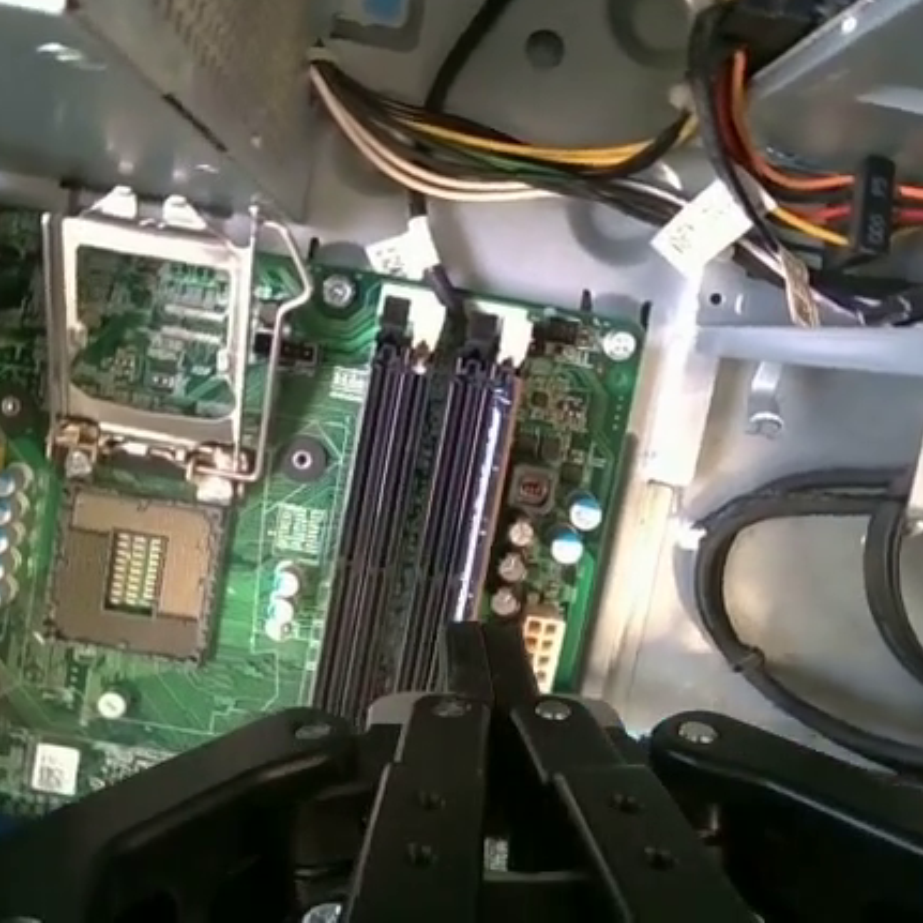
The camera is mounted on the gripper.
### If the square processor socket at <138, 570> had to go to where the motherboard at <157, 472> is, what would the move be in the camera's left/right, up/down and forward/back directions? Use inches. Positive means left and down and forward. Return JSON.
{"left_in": -0.2, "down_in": -1.0, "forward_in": -0.1}

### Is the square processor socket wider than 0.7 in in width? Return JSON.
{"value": true}

